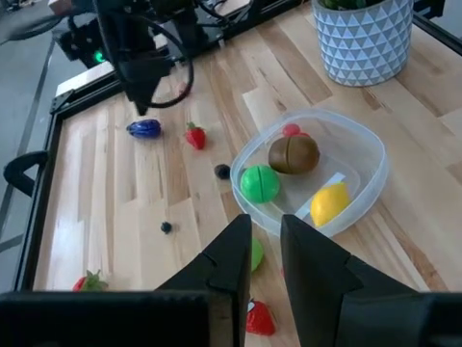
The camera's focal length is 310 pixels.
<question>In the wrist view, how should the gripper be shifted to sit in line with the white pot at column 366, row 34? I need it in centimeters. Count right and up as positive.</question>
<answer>[15.0, 9.2]</answer>
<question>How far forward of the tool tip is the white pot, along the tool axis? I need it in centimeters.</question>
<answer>34.8</answer>
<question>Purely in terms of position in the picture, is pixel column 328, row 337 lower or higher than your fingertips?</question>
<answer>lower</answer>
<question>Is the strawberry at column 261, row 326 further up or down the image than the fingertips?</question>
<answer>down</answer>
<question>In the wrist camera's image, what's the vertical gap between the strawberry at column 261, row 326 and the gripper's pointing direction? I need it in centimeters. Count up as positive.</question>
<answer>-19.4</answer>
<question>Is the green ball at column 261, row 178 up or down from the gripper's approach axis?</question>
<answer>down</answer>
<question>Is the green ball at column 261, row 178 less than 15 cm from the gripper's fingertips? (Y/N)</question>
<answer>N</answer>
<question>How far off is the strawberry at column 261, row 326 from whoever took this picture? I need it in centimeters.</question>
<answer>31.4</answer>
